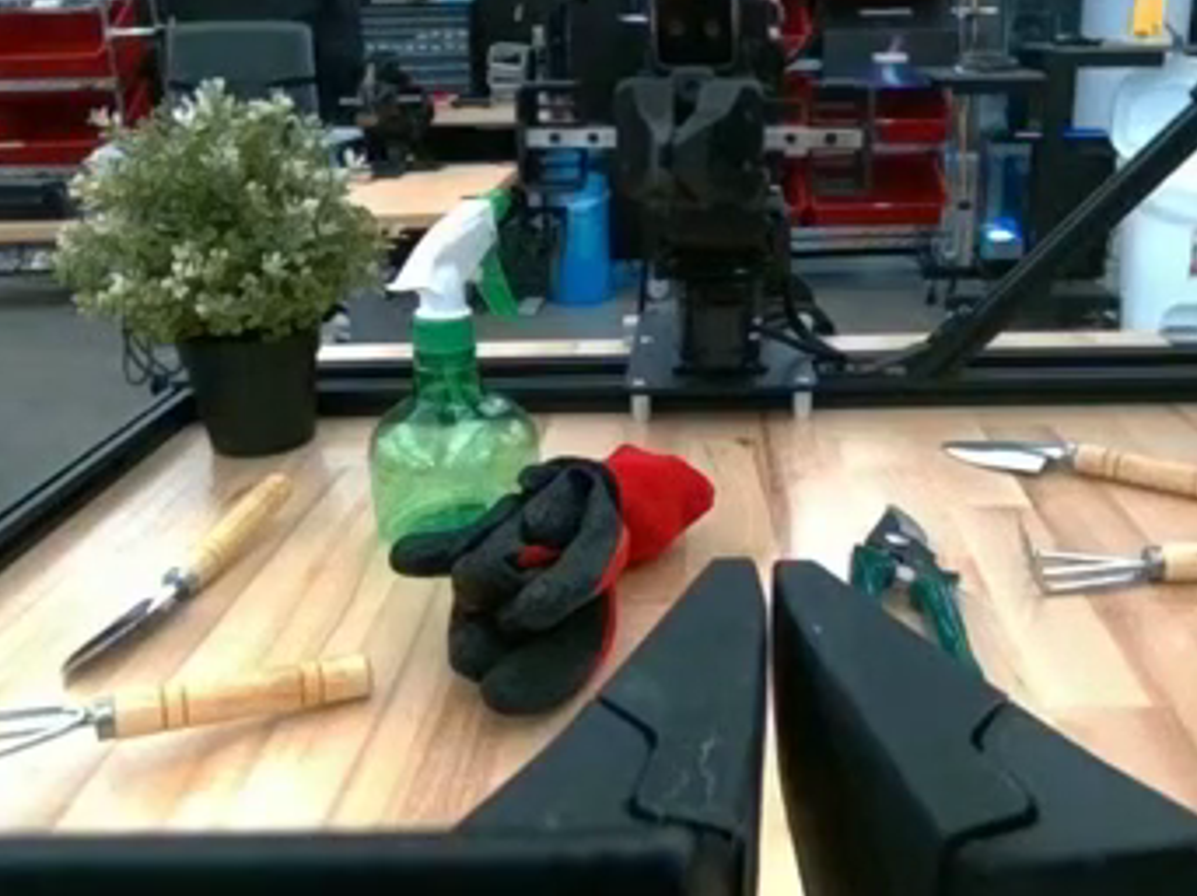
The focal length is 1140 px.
Question: Which of the bottle at pixel (453, 442) or the bushy green plant at pixel (218, 250) survives longer if the picture is cropped downward from its top? Return JSON.
Answer: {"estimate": "the bottle"}

Question: Which arrow key, right or left, moves a cursor on this image from the bottle at pixel (453, 442) toward the bushy green plant at pixel (218, 250)? Return JSON.
Answer: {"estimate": "left"}

Question: If the wrist camera rolled 180 degrees about its lens axis, on which side of the bottle at pixel (453, 442) would the bushy green plant at pixel (218, 250) appear, left or right? Return JSON.
Answer: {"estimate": "right"}

